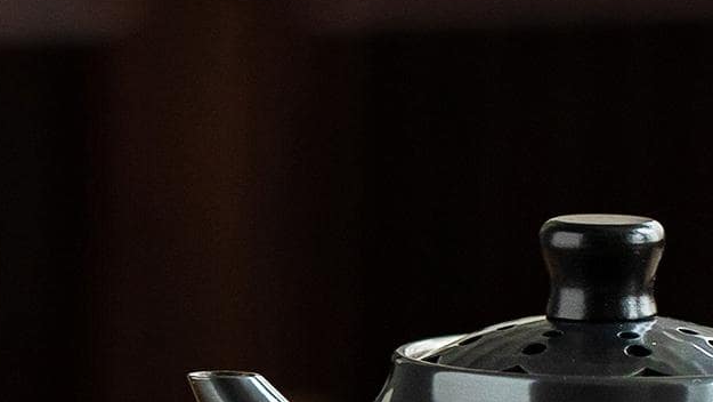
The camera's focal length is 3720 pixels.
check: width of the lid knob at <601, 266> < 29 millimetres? yep
